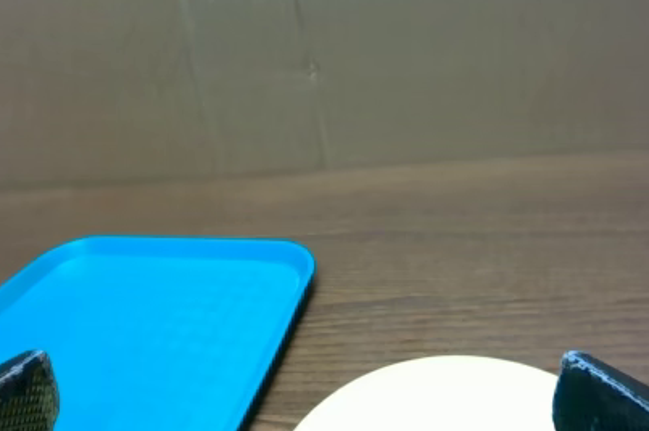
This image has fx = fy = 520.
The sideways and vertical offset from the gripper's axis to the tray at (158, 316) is 120mm left and 202mm down.
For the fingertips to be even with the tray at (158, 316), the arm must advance 273mm.
